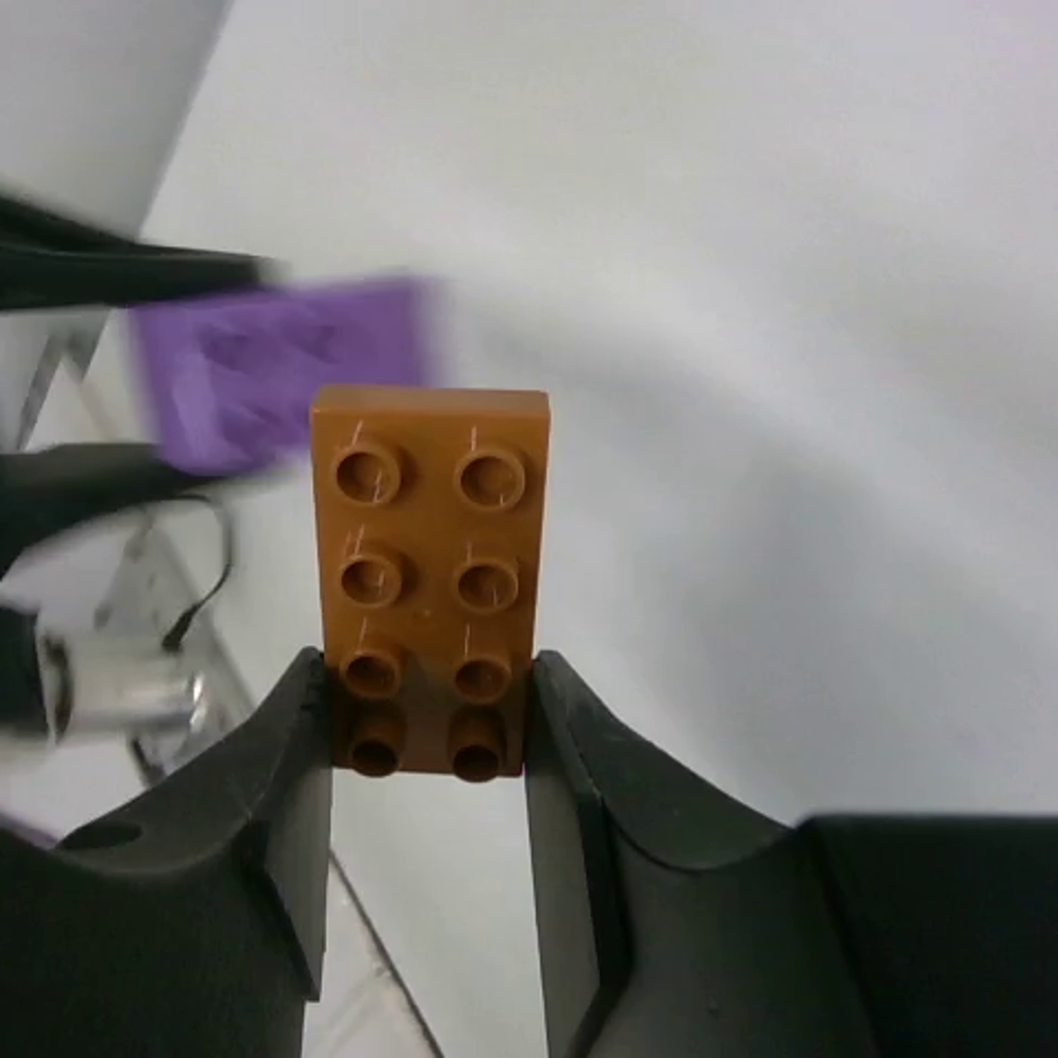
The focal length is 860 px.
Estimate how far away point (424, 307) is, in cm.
17.1
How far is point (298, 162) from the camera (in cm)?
47.6
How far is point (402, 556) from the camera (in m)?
0.114
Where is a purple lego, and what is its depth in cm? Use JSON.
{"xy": [236, 364], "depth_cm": 16.8}
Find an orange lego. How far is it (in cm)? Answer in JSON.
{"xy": [426, 474], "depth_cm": 10.8}
